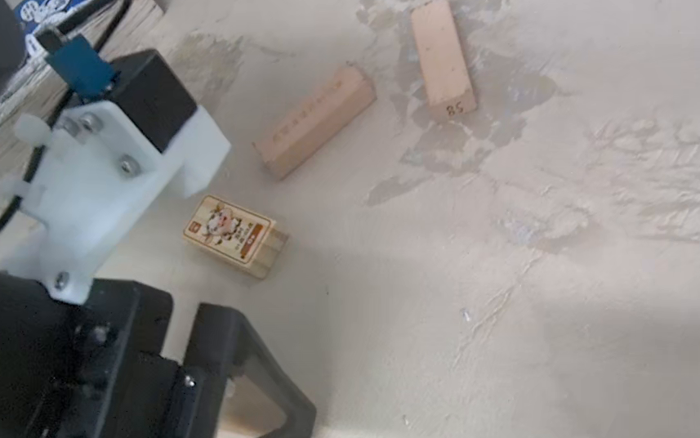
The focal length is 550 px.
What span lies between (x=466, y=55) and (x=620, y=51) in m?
0.086

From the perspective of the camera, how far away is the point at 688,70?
0.258 m

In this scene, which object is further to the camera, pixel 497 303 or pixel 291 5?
pixel 291 5

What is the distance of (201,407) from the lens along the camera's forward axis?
17.3 centimetres

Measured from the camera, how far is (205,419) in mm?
174

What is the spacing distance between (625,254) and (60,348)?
0.215 metres

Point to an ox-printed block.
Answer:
(234,235)

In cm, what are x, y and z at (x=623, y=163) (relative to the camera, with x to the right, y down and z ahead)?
(13.2, -2.5, 25.1)

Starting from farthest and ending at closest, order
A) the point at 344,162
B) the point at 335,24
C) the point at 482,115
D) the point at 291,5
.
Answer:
the point at 291,5 > the point at 335,24 > the point at 344,162 > the point at 482,115

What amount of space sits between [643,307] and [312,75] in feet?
0.820

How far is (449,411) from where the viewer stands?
234 millimetres

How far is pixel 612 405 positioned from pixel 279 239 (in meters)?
0.193

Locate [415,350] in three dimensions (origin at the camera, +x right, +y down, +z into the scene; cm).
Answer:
(3.2, 5.9, 25.5)

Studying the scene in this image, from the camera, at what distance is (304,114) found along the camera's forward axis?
1.126 feet

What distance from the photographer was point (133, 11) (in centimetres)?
48.2

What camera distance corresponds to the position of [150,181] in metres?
0.194

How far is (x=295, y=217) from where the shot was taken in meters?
0.329

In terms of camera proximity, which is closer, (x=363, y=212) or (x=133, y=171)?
(x=133, y=171)
